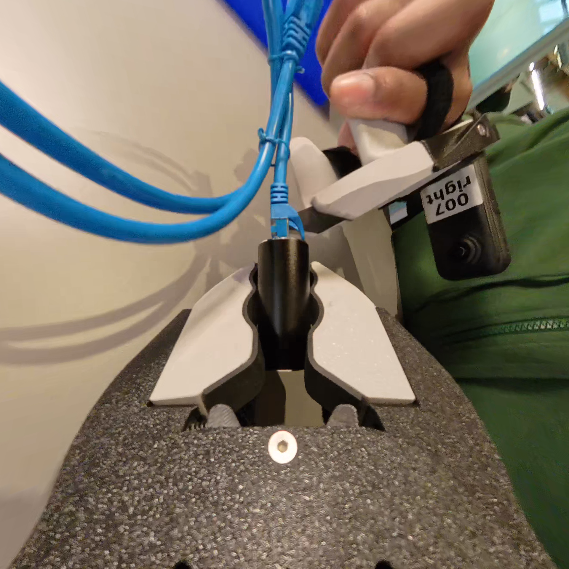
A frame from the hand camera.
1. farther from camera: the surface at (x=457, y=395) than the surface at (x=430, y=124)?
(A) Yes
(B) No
(B) No
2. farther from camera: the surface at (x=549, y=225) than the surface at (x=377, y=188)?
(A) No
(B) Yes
(B) Yes
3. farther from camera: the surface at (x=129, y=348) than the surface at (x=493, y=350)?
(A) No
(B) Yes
(A) No
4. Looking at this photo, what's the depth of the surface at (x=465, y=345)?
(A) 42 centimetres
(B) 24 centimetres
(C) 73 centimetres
(B) 24 centimetres
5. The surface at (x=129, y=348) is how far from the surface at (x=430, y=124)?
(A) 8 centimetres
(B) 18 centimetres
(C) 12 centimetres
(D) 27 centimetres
(B) 18 centimetres
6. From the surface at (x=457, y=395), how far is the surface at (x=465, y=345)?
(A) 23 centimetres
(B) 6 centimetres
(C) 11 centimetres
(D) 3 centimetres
(A) 23 centimetres
